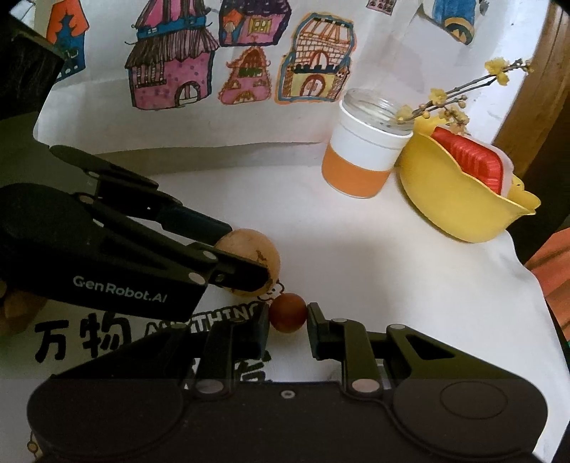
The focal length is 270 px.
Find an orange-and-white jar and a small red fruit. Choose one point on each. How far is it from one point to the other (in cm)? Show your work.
Orange-and-white jar: at (363, 157), depth ≈ 25.1 cm
Small red fruit: at (288, 312), depth ≈ 14.1 cm
Difference across the image ≈ 14.7 cm
Depth difference = 25.1 − 14.1 = 11.0 cm
Distance = √(difference across the image² + depth difference²) = √(14.7² + 11.0²) = 18.4 cm
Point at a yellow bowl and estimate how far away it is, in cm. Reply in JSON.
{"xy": [460, 199], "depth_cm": 23.2}
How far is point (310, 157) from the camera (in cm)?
31.2
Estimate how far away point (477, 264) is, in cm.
27.2
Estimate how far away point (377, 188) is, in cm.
28.8
